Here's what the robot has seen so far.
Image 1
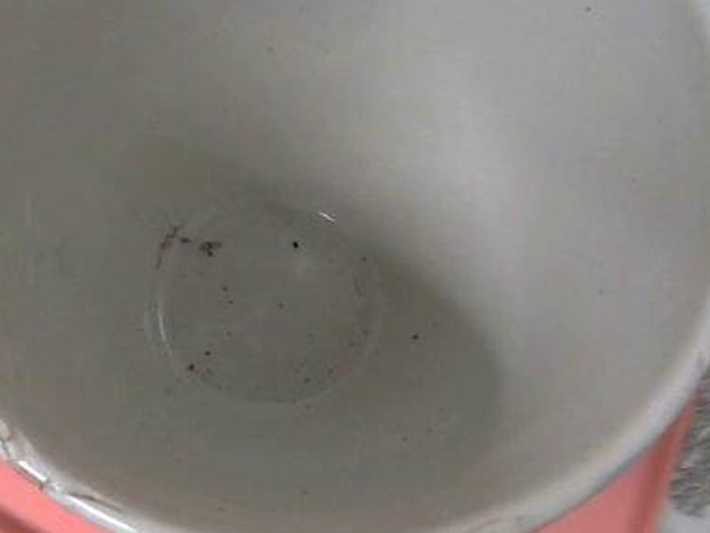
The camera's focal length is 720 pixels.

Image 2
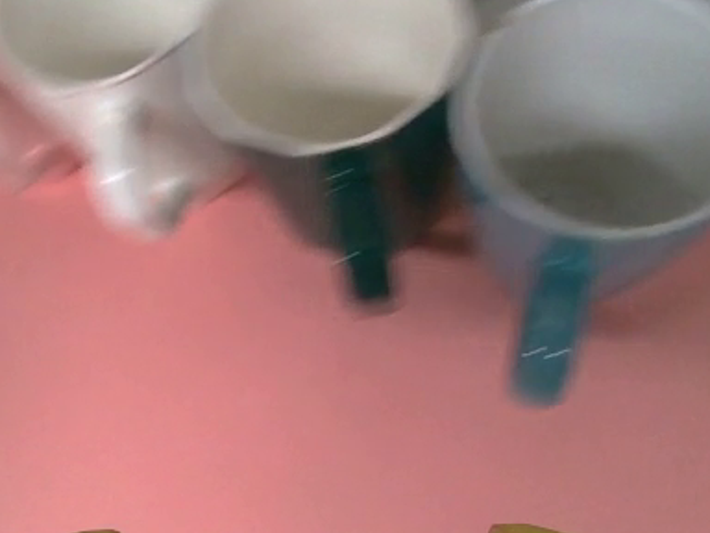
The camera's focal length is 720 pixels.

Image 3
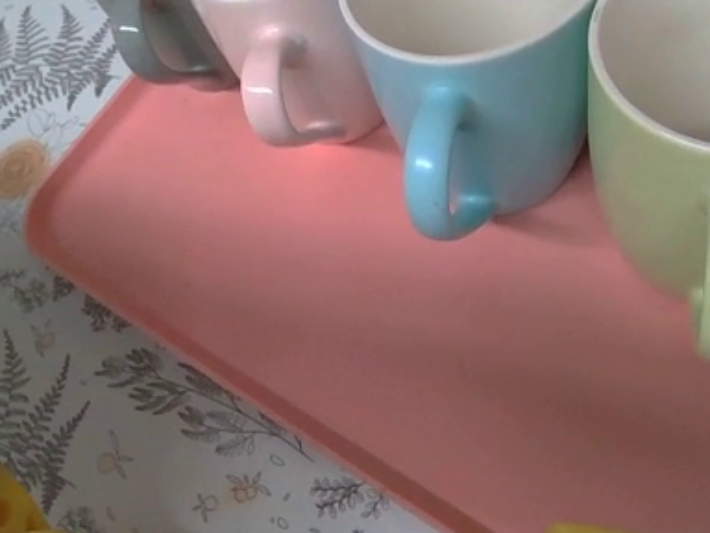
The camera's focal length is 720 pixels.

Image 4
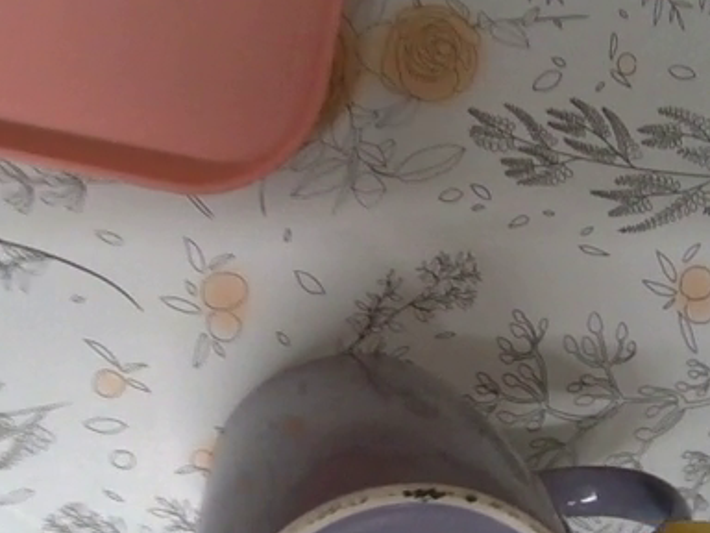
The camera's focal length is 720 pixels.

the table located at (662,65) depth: 214 millimetres
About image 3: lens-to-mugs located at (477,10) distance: 268 millimetres
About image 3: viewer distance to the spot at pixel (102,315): 328 millimetres
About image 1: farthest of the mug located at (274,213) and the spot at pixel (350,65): The mug located at (274,213)
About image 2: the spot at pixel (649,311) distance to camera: 285 millimetres
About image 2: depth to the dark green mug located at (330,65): 251 millimetres
